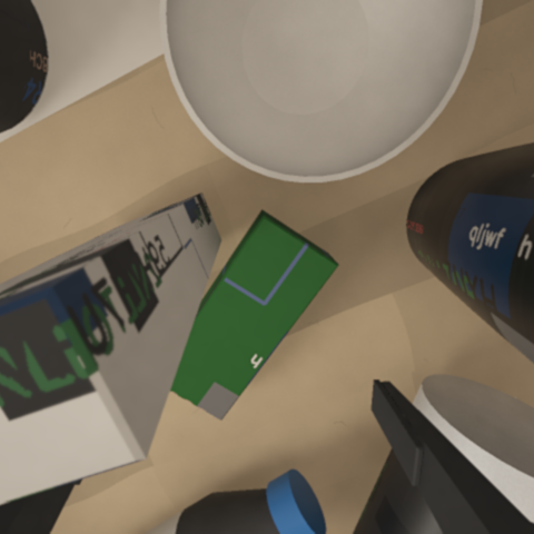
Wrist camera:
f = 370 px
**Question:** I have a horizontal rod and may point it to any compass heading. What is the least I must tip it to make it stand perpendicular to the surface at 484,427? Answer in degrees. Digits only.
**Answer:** 0

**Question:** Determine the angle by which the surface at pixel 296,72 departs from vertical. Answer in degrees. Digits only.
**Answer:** 90

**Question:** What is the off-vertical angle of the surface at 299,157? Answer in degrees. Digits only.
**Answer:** 44

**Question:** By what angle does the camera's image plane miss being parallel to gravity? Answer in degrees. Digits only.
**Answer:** 74

